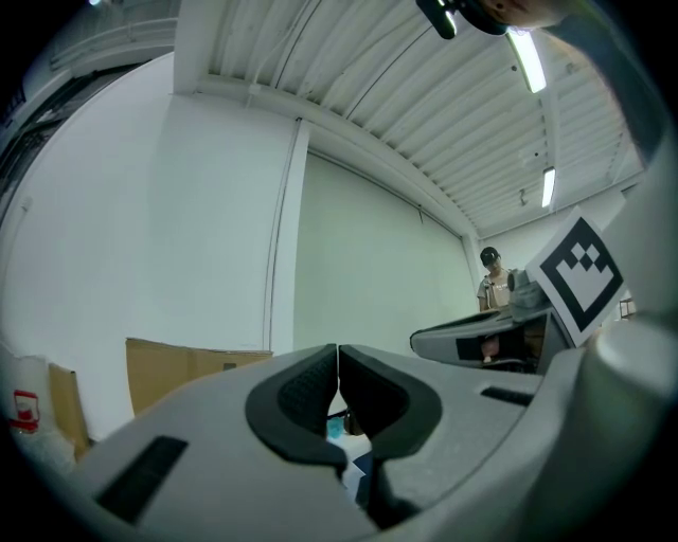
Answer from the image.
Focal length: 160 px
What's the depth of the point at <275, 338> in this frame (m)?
About 0.615 m
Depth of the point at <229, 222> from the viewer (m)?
About 0.661 m
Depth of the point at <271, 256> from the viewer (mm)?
About 722 mm
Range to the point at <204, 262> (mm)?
About 565 mm
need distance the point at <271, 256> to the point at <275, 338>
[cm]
About 37.0 cm
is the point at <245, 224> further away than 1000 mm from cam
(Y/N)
N
